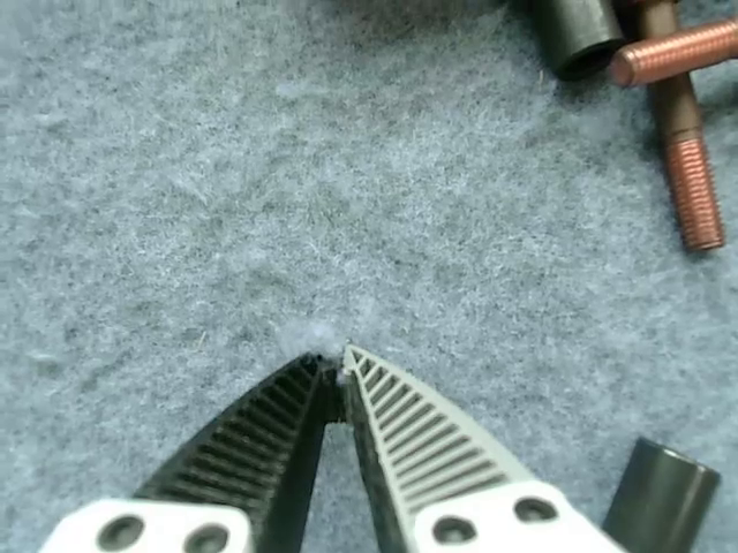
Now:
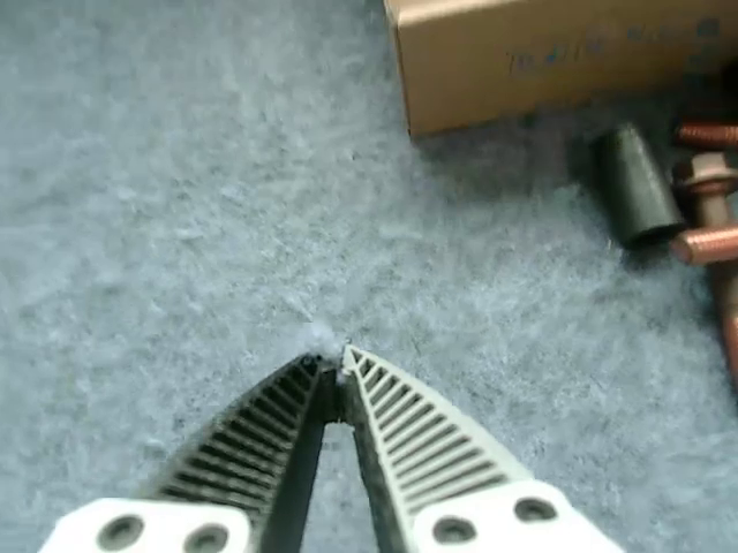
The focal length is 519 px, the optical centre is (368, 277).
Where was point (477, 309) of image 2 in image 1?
[396, 168]
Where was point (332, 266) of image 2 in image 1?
[226, 138]
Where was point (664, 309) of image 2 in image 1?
[603, 145]
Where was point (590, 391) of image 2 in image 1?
[524, 243]
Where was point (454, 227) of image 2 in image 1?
[365, 77]
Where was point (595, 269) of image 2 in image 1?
[525, 107]
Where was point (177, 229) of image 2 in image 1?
[38, 115]
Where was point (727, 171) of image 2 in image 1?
out of view
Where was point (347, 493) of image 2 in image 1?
hidden
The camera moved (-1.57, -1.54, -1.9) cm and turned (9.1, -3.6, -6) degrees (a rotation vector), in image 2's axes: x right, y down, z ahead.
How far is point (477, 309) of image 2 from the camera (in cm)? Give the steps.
Match in image 1: (396, 168)
Lens distortion: small
Without the rotation = (396, 168) rotated by (-9.1, 3.6, 6) degrees = (435, 257)
Parallax in y = 257 - 309 = -52 px
Pixels from centre = 257 - 277 = -20 px
Depth = (focal length * move down - pixels from centre * move ahead) / parallax = (519 * (-1.54) - (-20) * (-1.9)) / (-52) = (-799.26 - 38) / (-52) = -837.26 / (-52) = 16.1 cm
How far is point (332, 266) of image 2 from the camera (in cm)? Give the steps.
Match in image 1: (226, 138)
Lens distortion: small
Without the rotation = (226, 138) rotated by (-9.1, 3.6, 6) degrees = (275, 213)
Parallax in x = 275 - 332 = -57 px
Pixels from centre = 275 - 368 = -93 px
Depth = (focal length * move right - pixels from centre * move ahead) / parallax = (519 * (-1.57) - (-93) * (-1.9)) / (-57) = (-814.83 - 176.7) / (-57) = -991.53 / (-57) = 17.4 cm
